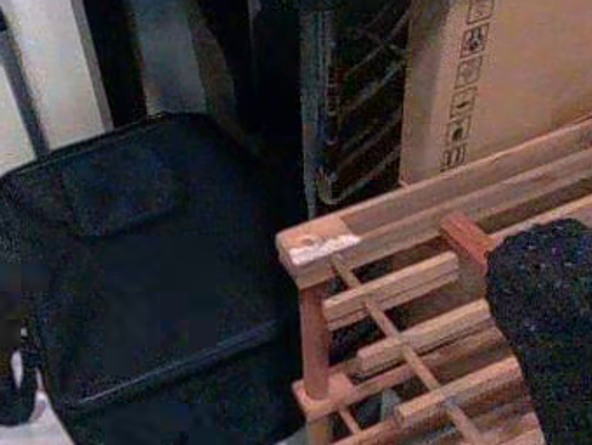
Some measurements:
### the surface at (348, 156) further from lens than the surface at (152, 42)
No.

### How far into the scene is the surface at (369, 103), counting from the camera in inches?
That's 18.7 inches.

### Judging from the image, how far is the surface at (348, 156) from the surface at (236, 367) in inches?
Close to 11.9 inches.

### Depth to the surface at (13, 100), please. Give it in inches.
Looks like 40.1 inches.

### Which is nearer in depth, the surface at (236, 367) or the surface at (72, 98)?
The nearer one is the surface at (236, 367).

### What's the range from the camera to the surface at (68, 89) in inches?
The camera is 41.4 inches from the surface at (68, 89).

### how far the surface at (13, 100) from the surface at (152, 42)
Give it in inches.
Estimated: 9.0 inches.

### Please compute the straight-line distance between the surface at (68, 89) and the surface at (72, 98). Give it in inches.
roughly 0.6 inches

